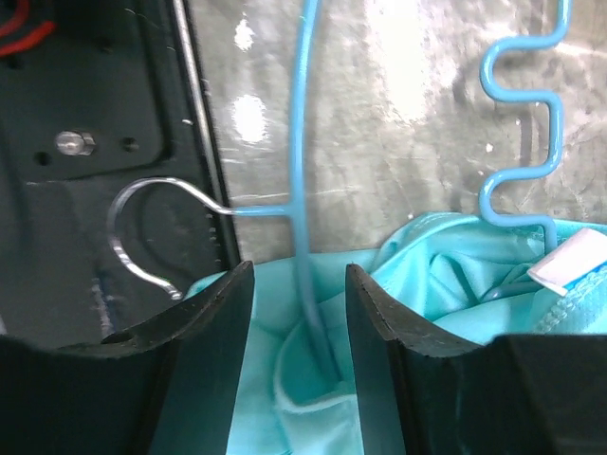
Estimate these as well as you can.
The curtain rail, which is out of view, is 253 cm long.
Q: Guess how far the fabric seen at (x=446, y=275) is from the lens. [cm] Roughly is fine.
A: 16 cm.
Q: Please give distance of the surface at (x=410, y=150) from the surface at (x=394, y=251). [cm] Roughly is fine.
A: 5 cm.
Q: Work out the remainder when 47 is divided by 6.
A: The remainder is 5.
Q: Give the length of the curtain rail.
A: The curtain rail is 253 cm long.
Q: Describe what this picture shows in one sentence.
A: Two dark gripper fingers reach toward a turquoise cloth and light blue hanger-like pieces on a worn grey surface, with a black object on the left.
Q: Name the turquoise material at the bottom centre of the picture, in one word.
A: Fabric
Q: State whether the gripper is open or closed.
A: It is open.
